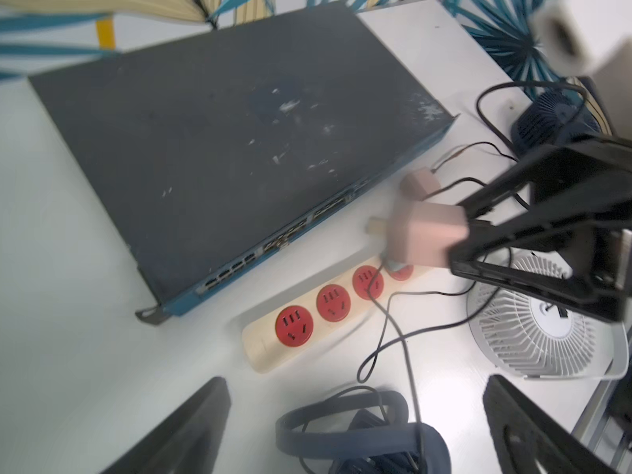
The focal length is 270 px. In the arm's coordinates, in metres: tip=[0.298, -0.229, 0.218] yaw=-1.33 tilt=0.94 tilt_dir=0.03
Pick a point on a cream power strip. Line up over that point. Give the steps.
Cream power strip: at (265, 350)
Going straight down, the gripper lands at: (302, 375)
Error right in the image: about -0.039 m
Error up in the image: about 0.020 m
Image right, in the arm's axes = (cos(yaw), sin(yaw)) = (cos(-1.33), sin(-1.33)) = (0.238, -0.971)
Image up, in the arm's axes = (-sin(yaw), cos(yaw)) = (0.971, 0.238)
Move = error right * image right + error up * image up = -0.039 * (0.238, -0.971) + 0.020 * (0.971, 0.238) = (0.010, 0.043) m
New position = tip + move = (0.298, -0.229) + (0.010, 0.043) = (0.308, -0.186) m
Distance to move = sqrt(0.010^2 + 0.043^2) = 0.044 m
Lined up before the move (within 0.02 m)? 0.044 >= 0.02, so no
